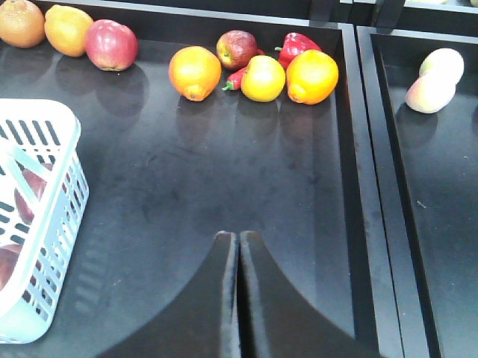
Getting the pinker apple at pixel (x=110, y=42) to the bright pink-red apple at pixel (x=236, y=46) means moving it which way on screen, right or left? Right
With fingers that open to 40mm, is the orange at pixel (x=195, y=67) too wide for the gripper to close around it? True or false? True
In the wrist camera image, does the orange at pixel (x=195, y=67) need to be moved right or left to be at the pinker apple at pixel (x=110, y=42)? Left
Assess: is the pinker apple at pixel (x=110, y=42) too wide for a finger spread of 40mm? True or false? True
